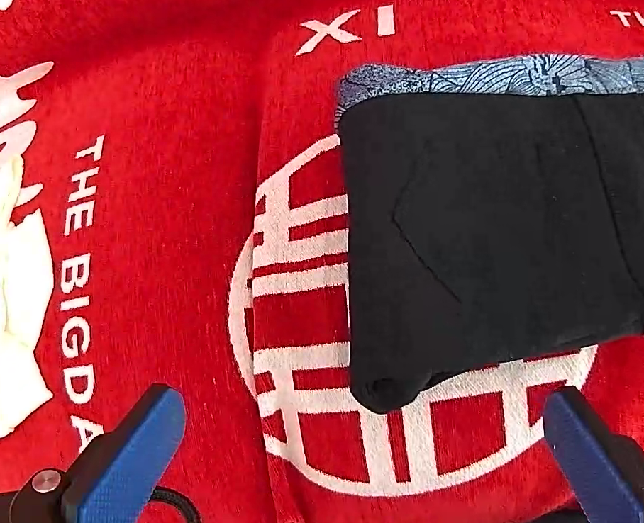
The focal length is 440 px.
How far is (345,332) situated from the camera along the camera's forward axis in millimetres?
319

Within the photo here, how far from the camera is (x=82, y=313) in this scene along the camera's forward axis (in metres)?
0.342

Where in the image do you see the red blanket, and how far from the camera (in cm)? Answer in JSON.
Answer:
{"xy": [146, 62], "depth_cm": 43.0}

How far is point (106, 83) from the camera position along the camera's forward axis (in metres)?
0.428

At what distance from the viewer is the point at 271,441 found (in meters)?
0.316

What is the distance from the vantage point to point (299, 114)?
1.269 ft

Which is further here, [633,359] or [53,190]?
[53,190]

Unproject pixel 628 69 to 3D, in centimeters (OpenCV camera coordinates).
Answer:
(21.8, -14.1, 23.7)

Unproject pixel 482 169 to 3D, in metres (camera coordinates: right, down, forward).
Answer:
(0.098, -0.057, 0.253)

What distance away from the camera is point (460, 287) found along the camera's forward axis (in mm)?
243

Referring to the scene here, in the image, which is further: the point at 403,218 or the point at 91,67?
the point at 91,67

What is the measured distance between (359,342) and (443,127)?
144mm

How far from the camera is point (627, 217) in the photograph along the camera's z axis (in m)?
0.228

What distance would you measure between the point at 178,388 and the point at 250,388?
0.192 ft

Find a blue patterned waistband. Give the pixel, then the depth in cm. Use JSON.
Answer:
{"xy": [509, 81], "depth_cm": 25.8}

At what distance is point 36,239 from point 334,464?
34.5 centimetres

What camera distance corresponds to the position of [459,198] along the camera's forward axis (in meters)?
0.253

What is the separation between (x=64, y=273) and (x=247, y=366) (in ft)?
0.634
